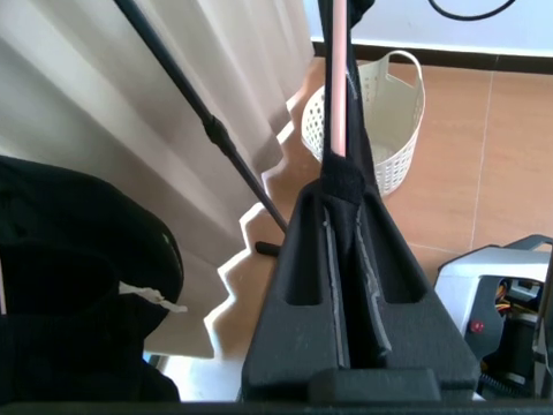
- Of the two, pixel (512, 211) and pixel (498, 294), which is closest to the camera?
- pixel (498, 294)
- Give me the depth of pixel (484, 118).
- ~1416 mm
- depth of pixel (218, 329)
- ~1373 mm
- Pixel (159, 78) or pixel (40, 143): which one is nearer the camera?
- pixel (40, 143)
